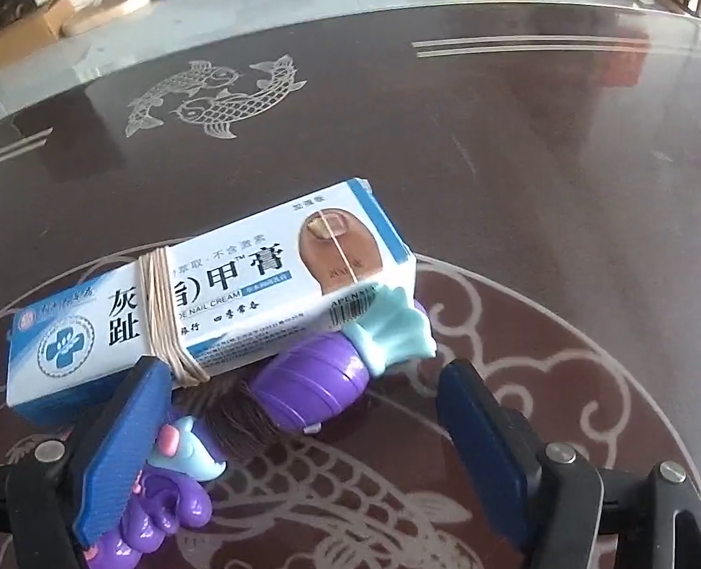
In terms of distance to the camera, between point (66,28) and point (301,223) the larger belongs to point (66,28).
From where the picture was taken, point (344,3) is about 1399 millimeters away.
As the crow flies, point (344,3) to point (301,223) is 1638 millimeters.
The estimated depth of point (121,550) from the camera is 91 millimeters.
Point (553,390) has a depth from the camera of 128 millimeters.
